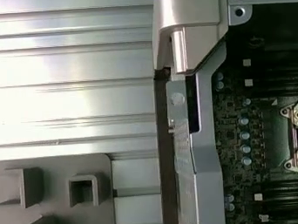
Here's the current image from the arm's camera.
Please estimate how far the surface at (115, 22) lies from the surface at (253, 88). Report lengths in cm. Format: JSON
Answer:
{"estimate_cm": 16.4}
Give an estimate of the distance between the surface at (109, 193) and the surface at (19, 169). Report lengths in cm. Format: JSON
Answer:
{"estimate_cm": 9.4}
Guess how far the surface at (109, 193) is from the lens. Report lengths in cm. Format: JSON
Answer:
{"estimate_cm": 36.3}
